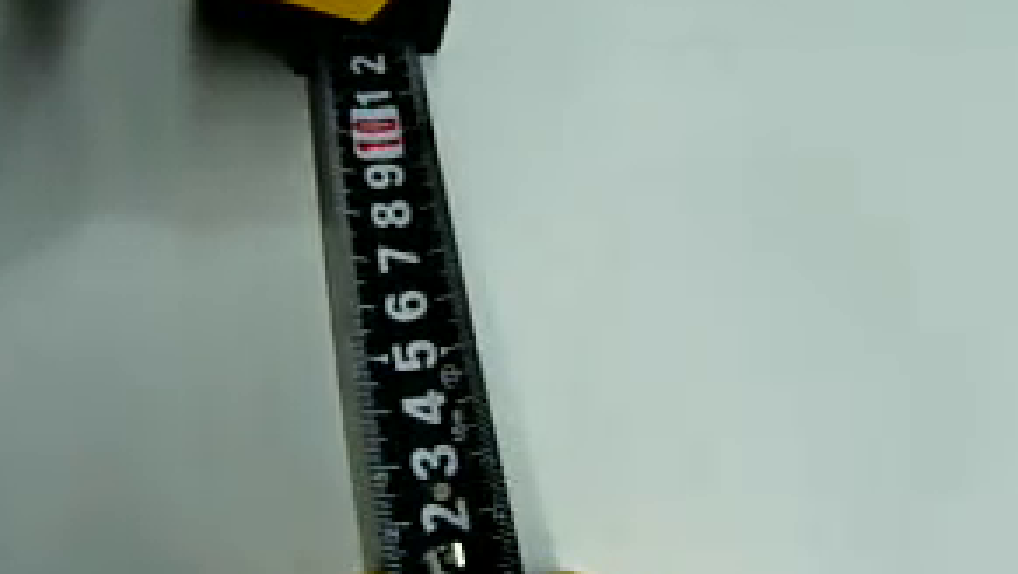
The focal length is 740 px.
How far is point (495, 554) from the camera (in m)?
0.108
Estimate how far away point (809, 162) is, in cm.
17.0
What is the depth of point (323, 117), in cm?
16.2
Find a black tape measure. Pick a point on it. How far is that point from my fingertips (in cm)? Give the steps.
Where the fingertips would meet: at (494, 545), depth ≈ 12.5 cm
Black tape measure: at (428, 453), depth ≈ 11.6 cm
Ahead = object depth - fingertip depth = 11.6 - 12.5 = -0.9 cm
Right of the fingertips ≈ -1.1 cm
Down from the fingertips ≈ -2.2 cm
Straight-line distance = sqrt(ahead^2 + right^2 + down^2) = sqrt((-0.9)^2 + (-1.1)^2 + (-2.2)^2) = 2.6 cm
